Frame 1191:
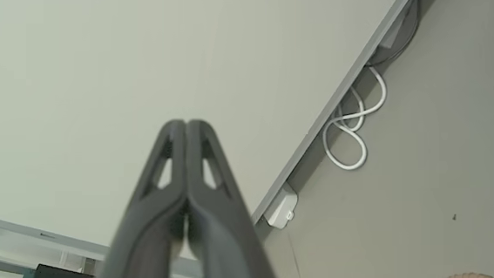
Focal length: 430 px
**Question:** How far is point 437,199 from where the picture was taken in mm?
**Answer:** 660

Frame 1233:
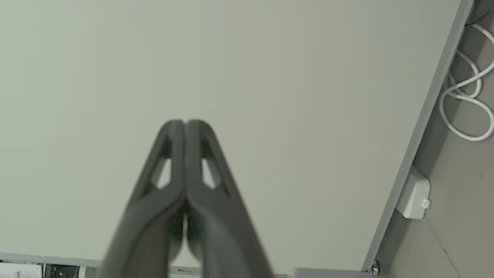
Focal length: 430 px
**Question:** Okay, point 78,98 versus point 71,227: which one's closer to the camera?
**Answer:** point 78,98

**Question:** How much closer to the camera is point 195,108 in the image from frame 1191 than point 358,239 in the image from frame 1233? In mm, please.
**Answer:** 208

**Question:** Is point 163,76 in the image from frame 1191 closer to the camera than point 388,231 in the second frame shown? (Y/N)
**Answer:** Y

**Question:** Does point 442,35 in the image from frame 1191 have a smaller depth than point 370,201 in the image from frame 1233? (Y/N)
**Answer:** Y

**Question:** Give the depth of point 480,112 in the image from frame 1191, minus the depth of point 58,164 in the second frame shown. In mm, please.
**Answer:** -175

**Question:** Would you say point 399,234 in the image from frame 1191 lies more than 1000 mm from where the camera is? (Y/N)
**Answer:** N

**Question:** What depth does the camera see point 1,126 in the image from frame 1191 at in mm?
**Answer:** 748

